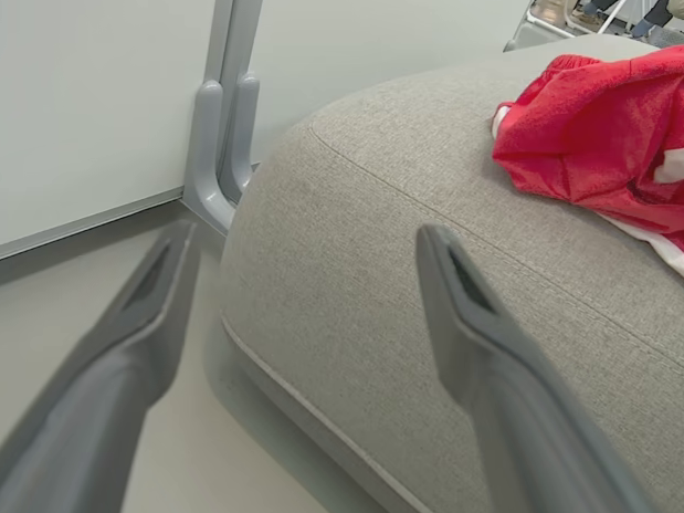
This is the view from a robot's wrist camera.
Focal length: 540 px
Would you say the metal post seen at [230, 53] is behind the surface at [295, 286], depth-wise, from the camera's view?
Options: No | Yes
Yes
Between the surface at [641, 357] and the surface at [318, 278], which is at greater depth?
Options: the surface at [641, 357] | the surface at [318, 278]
the surface at [318, 278]
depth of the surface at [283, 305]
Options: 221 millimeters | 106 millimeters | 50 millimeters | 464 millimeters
464 millimeters
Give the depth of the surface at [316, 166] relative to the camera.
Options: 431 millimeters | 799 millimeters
431 millimeters
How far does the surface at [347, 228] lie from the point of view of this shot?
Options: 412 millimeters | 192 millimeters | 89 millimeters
412 millimeters
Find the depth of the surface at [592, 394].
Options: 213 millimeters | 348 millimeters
348 millimeters
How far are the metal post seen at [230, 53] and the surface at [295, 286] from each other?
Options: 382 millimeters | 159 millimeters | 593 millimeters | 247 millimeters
382 millimeters
